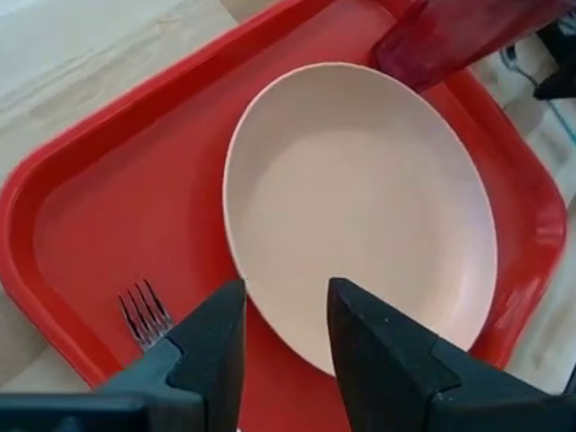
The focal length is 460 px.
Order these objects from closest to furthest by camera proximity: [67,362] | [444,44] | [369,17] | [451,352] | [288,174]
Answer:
[451,352]
[67,362]
[288,174]
[444,44]
[369,17]

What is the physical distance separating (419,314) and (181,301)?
20.0 centimetres

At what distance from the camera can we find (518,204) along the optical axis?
50.7 cm

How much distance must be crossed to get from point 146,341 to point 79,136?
0.14 metres

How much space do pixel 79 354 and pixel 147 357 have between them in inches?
8.44

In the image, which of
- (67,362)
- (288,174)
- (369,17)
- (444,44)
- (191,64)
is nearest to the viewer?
(67,362)

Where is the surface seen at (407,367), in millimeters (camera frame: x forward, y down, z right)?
(67, 22, 17)

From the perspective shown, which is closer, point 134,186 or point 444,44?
point 134,186

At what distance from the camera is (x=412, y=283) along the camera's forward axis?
39.7 cm

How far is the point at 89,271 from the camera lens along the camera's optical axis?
0.916ft

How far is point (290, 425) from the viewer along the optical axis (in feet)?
1.04

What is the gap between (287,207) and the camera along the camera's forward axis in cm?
35.6

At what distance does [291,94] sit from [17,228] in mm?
215

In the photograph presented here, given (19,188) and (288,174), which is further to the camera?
(288,174)

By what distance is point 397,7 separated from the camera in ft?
1.57

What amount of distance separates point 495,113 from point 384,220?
197 mm

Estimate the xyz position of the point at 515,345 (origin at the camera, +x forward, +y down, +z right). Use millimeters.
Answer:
(421, 115, 199)

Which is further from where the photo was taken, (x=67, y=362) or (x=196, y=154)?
(x=196, y=154)

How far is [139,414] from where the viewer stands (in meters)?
0.03

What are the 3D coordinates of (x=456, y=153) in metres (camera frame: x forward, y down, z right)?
(0.425, -0.056, 0.149)

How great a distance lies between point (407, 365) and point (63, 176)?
27.0 centimetres

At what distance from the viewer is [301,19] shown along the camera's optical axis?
1.367ft

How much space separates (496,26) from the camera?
352mm
